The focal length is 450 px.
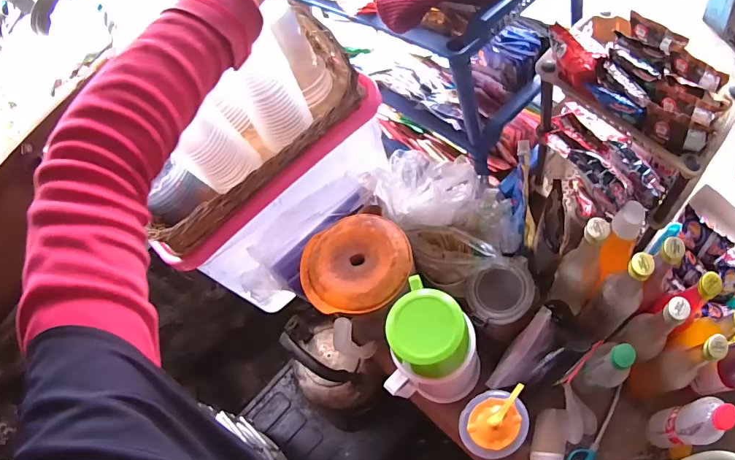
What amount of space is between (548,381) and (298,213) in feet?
1.43

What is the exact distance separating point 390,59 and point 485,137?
23.0cm

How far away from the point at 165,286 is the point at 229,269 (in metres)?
0.41

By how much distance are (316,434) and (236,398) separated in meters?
0.46

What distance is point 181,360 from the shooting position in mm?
1025

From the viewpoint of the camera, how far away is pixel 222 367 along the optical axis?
1206 millimetres

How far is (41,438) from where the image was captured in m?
0.14

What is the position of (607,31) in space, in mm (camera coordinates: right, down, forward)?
(330, -273, 512)

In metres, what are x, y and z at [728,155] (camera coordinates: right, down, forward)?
(0.825, -0.175, 0.776)

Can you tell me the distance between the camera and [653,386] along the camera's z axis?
0.52 metres

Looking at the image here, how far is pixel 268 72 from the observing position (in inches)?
20.19

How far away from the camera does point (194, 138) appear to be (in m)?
0.46

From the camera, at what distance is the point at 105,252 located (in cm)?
20.9

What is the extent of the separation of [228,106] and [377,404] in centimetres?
67.9

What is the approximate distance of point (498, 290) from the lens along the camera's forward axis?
0.62 metres

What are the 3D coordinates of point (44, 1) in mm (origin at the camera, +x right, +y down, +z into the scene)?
(-1287, -922, 1279)

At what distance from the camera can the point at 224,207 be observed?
0.52 m

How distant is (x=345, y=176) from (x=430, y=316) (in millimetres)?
260
